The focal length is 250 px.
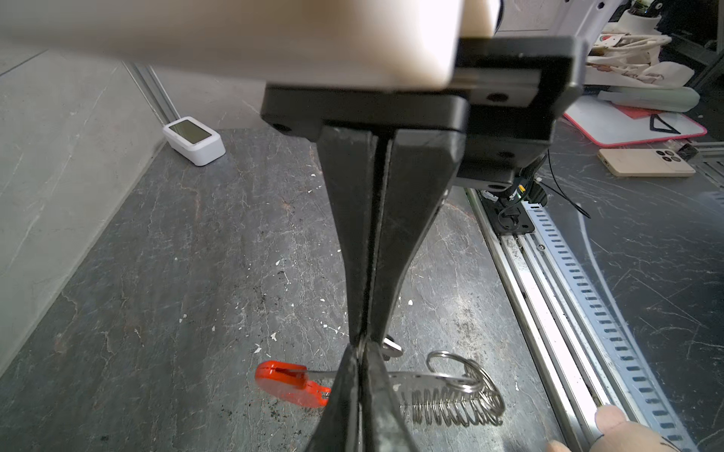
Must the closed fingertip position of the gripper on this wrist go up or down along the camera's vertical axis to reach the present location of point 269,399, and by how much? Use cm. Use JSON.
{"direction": "down", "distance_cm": 16.3}

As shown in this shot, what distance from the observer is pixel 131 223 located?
0.484 m

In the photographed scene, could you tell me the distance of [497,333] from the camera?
1.171 ft

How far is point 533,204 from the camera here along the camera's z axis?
0.499 meters

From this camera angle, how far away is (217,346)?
1.153 feet

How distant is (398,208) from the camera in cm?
8.0

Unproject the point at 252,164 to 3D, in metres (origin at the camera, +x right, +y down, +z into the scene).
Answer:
(-0.251, -0.106, 0.585)

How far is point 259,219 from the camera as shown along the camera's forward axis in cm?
48.7

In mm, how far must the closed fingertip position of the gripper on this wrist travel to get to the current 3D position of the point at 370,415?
33

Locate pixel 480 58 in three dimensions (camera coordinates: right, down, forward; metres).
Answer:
(0.035, -0.042, 0.073)

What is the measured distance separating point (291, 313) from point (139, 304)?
0.774ft

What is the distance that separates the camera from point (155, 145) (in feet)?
2.080

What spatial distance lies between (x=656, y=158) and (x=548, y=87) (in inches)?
30.38

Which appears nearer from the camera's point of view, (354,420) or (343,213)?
(354,420)

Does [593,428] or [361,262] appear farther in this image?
[593,428]

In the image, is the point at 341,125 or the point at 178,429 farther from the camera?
the point at 178,429

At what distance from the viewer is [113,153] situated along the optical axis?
0.530m

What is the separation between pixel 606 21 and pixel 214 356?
2.069 feet

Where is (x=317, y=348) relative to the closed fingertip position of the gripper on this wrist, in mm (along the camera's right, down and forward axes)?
(-59, 122, 254)

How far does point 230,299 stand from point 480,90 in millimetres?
424

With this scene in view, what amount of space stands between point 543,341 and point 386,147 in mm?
408

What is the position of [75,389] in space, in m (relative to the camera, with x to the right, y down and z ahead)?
(-0.363, 0.210, 0.323)

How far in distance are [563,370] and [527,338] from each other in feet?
0.155

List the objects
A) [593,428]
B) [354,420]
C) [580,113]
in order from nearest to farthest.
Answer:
[354,420] → [593,428] → [580,113]

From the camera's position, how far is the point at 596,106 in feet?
2.275

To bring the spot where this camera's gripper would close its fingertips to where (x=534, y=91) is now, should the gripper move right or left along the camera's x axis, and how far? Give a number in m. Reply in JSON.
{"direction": "right", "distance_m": 0.052}

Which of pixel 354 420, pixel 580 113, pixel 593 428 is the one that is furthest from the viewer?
pixel 580 113
